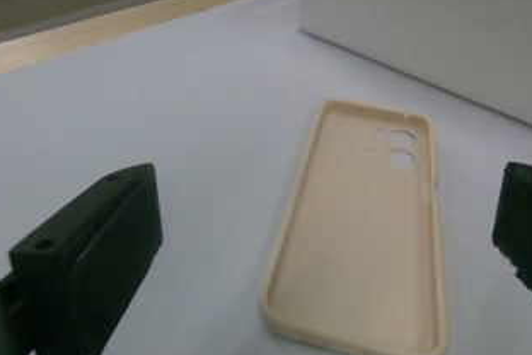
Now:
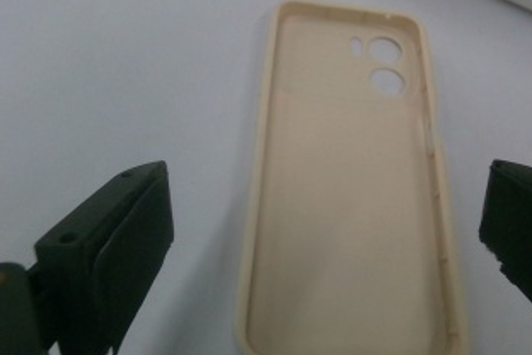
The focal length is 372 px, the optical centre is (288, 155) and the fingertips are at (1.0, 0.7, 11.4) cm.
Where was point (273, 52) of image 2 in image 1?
[316, 130]
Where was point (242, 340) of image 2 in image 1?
[265, 303]
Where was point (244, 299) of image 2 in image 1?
[269, 281]
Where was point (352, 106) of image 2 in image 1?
[371, 171]
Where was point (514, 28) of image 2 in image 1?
[514, 134]
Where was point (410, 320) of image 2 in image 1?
[400, 322]
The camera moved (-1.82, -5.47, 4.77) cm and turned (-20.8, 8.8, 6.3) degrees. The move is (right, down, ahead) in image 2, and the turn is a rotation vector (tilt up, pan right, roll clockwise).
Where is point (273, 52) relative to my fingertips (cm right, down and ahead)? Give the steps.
Match in image 1: (316, 130)
Lens distortion: small
Corrected for the turn = (316, 130) rotated by (20.8, -8.8, -6.3) degrees = (247, -16)
Shift in y = -16 - 52 = -68 px
Pixels from centre = -16 - 155 = -171 px
Depth = (focal length * move down - pixels from centre * move ahead) / shift = (372 * (-5.47) - (-171) * 4.77) / (-68) = (-2034.84 - (-815.67)) / (-68) = -1219.17 / (-68) = 17.9 cm
Right of the camera = (x - centre x) * depth / focal length = (273 - 288) * 17.9 / 372 = -0.7 cm
Down from the camera = (y - centre y) * depth / focal length = (52 - 155) * 17.9 / 372 = -5.0 cm
Offset = (right, down, depth) - fingertips = (-0.7, -5.0, 17.9) - (1.0, 0.7, 11.4) = (-1.7, -5.7, 6.5) cm
Between the fingers? no
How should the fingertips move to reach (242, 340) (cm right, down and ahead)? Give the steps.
Match in image 1: (265, 303)
Lens distortion: small
Corrected for the turn = (265, 303) rotated by (20.8, -8.8, -6.3) degrees = (218, 167)
Shift in y = 167 - 340 = -173 px
Pixels from centre = 167 - 155 = 12 px
Depth = (focal length * move down - pixels from centre * move ahead) / shift = (372 * (-5.47) - 12 * 4.77) / (-173) = (-2034.84 - 57.24) / (-173) = -2092.08 / (-173) = 12.1 cm
Right of the camera = (x - centre x) * depth / focal length = (242 - 288) * 12.1 / 372 = -1.5 cm
Down from the camera = (y - centre y) * depth / focal length = (340 - 155) * 12.1 / 372 = 6.0 cm
Offset = (right, down, depth) - fingertips = (-1.5, 6.0, 12.1) - (1.0, 0.7, 11.4) = (-2.5, 5.3, 0.7) cm
Between the fingers? no
